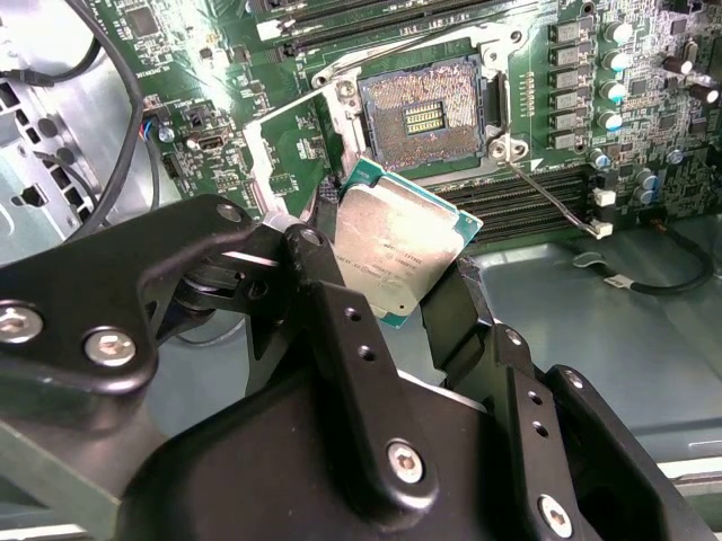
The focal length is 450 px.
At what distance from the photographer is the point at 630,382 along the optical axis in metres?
0.190

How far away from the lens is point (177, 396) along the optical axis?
0.770ft

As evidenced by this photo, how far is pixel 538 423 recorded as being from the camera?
8.8 centimetres

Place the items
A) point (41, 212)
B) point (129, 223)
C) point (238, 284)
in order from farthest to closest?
point (41, 212), point (238, 284), point (129, 223)

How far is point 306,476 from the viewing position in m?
0.063

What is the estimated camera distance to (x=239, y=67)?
216 millimetres

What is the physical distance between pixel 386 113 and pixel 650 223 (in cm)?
17.0

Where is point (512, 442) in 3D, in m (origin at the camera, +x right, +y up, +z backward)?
(0.028, -0.032, -0.081)

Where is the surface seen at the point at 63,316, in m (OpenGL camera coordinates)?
(-0.043, -0.007, -0.064)

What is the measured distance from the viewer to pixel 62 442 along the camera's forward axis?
57mm

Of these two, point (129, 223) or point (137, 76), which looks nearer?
point (129, 223)

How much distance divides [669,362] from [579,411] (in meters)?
0.122

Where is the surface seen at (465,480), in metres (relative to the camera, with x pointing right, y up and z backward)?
(0.018, -0.036, -0.075)

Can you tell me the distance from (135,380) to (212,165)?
204mm

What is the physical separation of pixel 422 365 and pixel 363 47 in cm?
15.3

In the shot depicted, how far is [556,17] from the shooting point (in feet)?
0.659

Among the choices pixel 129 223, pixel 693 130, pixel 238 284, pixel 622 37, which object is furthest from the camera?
pixel 693 130

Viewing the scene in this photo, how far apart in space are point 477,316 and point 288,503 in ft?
0.265

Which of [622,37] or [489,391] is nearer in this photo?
[489,391]

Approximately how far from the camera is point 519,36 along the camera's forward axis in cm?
20.5

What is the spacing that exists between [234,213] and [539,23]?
17.7cm

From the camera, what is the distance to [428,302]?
153 mm

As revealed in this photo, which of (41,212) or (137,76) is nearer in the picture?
(41,212)
